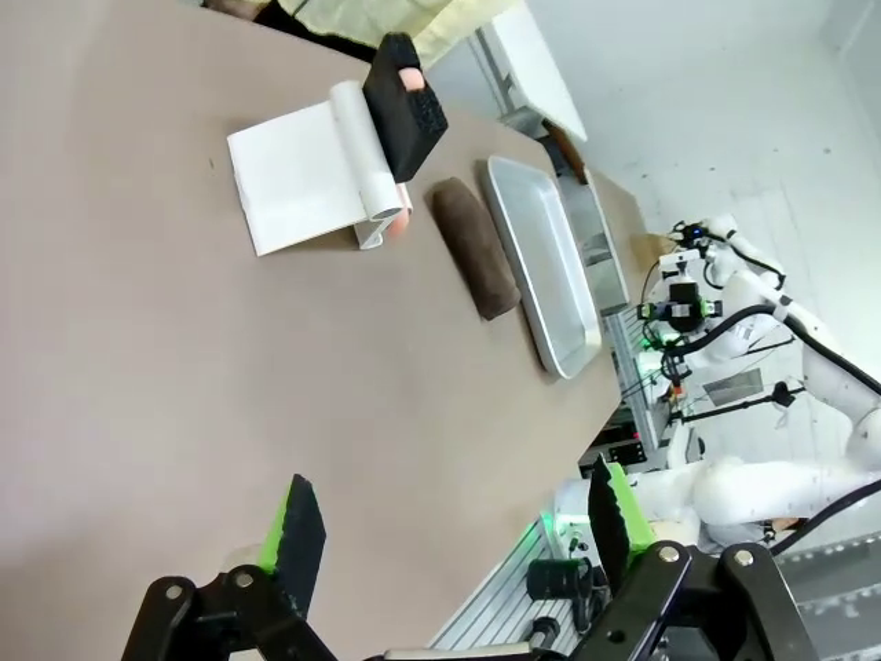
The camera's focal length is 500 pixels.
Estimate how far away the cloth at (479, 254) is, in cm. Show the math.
Real span ≈ 18.3 cm
Endpoints: (443, 179), (507, 312)
Span in pixels = √((507 - 443)² + (312 - 179)²) = 148 px
Depth = focal length · real span / span in pixels = 500 · 18.3 / 148 = 61.8 cm
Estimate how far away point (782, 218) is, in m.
3.209
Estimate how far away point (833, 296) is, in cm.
307.6
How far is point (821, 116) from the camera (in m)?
2.860
